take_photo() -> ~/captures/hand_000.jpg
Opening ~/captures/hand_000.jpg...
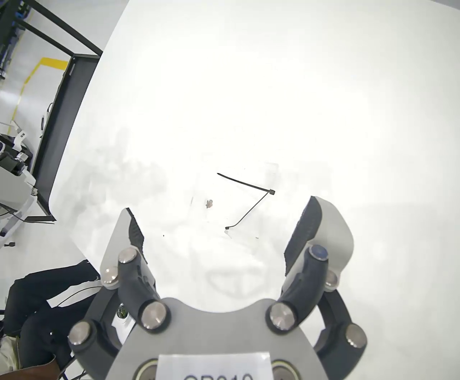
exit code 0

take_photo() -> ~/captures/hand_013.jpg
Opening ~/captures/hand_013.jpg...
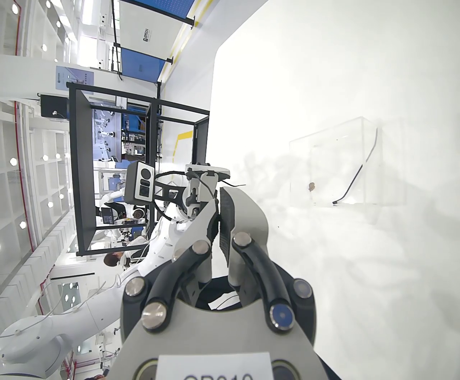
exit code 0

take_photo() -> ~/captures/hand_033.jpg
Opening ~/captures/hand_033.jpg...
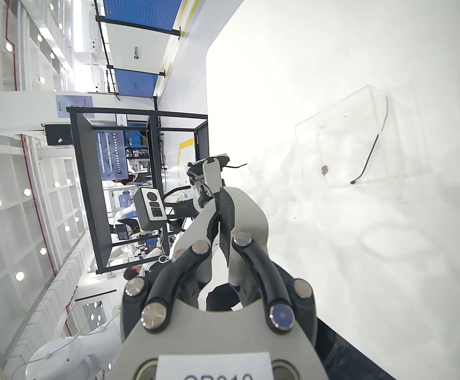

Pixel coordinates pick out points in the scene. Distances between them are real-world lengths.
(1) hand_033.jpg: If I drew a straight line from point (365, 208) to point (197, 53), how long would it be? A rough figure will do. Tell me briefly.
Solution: The distance from point (365, 208) to point (197, 53) is 96 inches.
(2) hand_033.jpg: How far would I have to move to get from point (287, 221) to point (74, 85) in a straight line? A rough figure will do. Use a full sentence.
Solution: The real-world distance between point (287, 221) and point (74, 85) is approximately 238 inches.
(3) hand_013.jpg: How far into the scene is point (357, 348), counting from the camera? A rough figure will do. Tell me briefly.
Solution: The distance between the lens and point (357, 348) is 8 inches.
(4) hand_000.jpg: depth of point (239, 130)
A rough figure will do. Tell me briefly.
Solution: Point (239, 130) has a depth from the camera of 10 inches.
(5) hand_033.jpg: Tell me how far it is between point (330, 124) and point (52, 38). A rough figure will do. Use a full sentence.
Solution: The real-world distance between point (330, 124) and point (52, 38) is approximately 240 inches.
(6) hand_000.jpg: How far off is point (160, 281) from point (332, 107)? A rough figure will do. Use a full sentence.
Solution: A string stretched from point (332, 107) to point (160, 281) would measure 14 inches.
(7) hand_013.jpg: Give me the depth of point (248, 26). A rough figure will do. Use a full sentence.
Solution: From the look of it, point (248, 26) is 16 inches from the camera.
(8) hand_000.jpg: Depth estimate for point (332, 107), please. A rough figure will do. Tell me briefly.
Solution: In camera coordinates, point (332, 107) has a depth of 8 inches.
